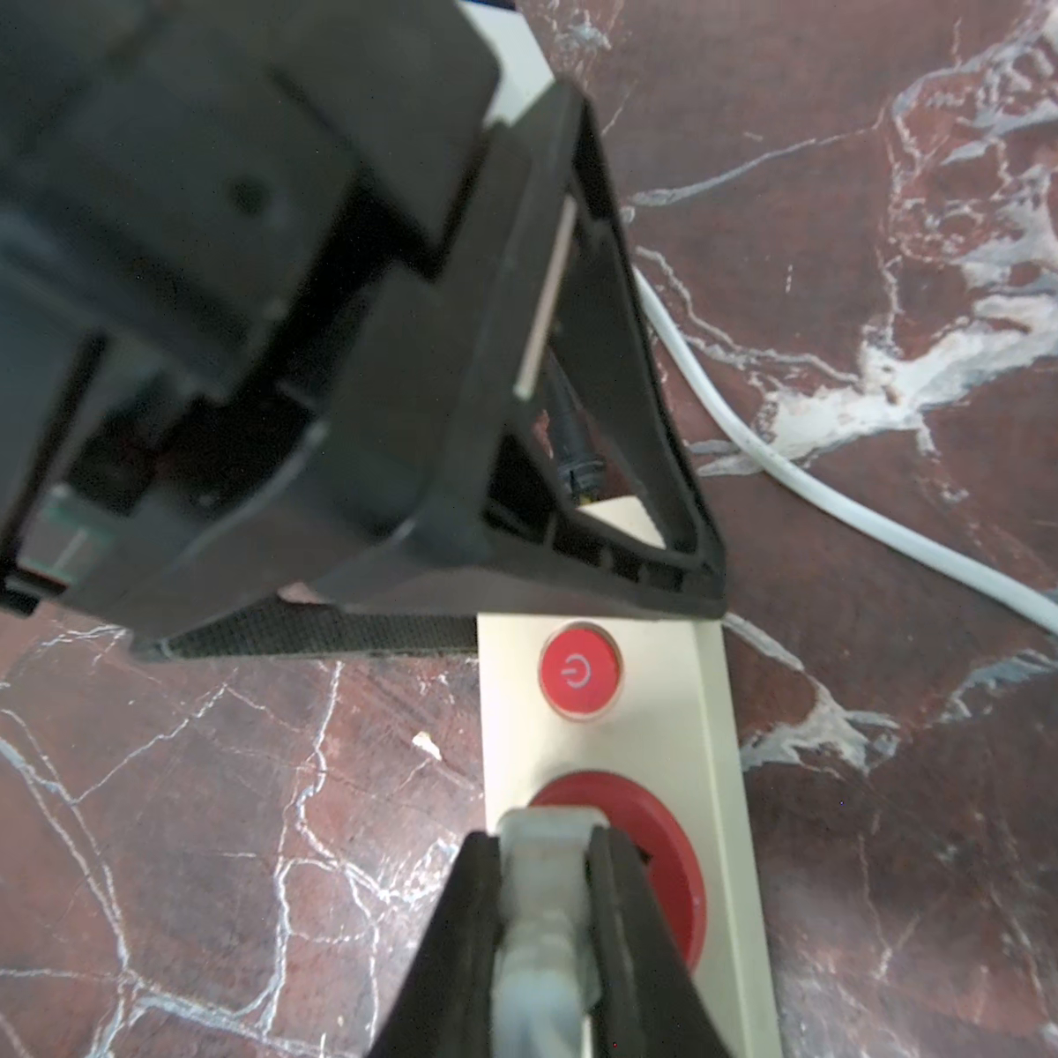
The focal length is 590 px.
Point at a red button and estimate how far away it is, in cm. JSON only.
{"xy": [577, 663], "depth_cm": 11.4}
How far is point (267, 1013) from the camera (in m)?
0.162
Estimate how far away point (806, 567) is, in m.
0.137
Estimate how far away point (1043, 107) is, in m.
0.135
